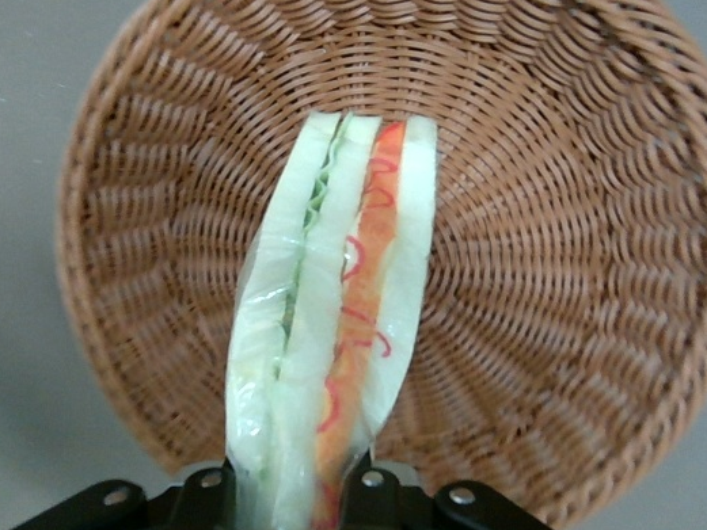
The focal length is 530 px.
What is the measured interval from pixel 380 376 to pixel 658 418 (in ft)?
0.488

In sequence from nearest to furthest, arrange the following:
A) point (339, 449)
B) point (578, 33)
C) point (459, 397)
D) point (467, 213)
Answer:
point (339, 449) < point (578, 33) < point (467, 213) < point (459, 397)

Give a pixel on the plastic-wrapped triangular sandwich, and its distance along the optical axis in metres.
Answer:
[331,331], 0.145 metres

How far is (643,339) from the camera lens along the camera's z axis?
23.5 cm

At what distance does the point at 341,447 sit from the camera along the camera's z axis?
13.2cm

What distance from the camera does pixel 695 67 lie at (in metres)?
0.189

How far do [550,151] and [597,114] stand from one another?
0.024 meters

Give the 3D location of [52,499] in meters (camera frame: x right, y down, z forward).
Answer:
(-0.198, 0.154, 0.339)

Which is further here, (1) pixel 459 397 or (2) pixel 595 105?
(1) pixel 459 397

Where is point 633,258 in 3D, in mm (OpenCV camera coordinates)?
(128, -3, 241)

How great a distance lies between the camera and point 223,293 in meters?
0.277

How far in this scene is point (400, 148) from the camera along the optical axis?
0.176 m

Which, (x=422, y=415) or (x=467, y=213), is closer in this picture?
(x=467, y=213)

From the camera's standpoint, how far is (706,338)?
0.690ft

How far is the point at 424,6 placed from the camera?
225mm

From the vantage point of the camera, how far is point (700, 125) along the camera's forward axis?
19.2cm

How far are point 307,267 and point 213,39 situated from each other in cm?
13.0

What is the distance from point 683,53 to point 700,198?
0.180ft
